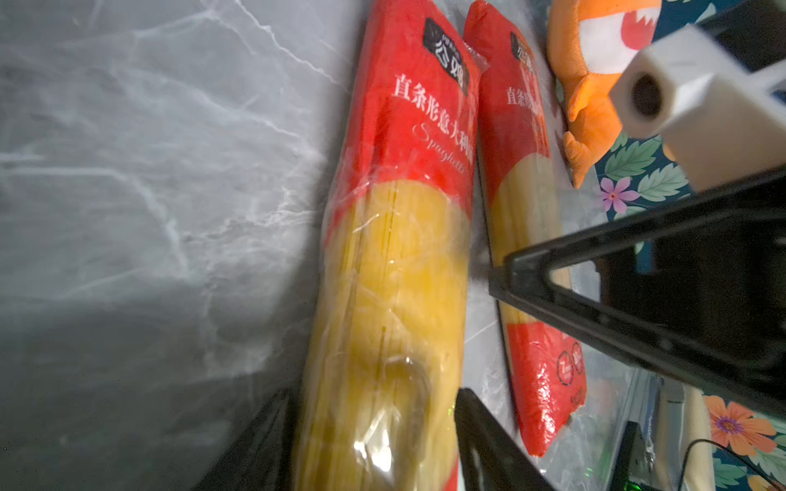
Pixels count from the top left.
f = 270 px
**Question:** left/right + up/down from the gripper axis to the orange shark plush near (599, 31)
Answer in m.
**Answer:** 0.236 metres right, 0.149 metres up.

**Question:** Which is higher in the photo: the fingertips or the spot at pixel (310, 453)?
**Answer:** The fingertips.

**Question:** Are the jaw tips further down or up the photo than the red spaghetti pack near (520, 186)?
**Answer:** Down.

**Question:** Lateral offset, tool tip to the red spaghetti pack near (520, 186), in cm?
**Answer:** 10.0 centimetres right.

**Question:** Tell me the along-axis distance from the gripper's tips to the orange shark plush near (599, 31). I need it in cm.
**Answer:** Approximately 28.6 centimetres.

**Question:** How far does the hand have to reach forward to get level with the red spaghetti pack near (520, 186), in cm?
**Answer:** Approximately 12.2 centimetres.

